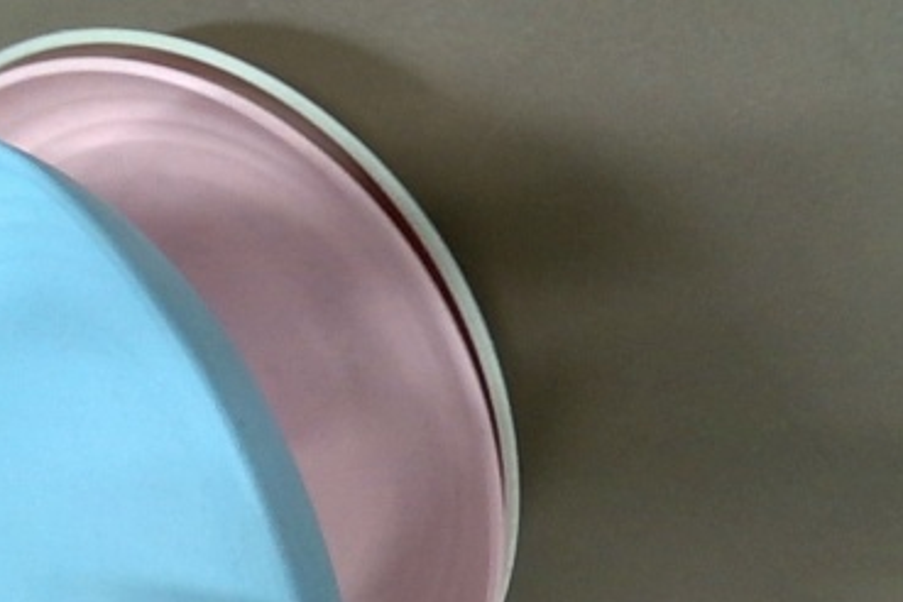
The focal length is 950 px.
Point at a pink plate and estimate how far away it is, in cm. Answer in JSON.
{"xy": [338, 294], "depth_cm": 21.0}
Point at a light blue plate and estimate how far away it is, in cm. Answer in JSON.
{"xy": [55, 551], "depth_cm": 21.1}
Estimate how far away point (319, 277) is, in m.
0.211
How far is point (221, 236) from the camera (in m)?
0.219
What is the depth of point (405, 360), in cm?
20.7
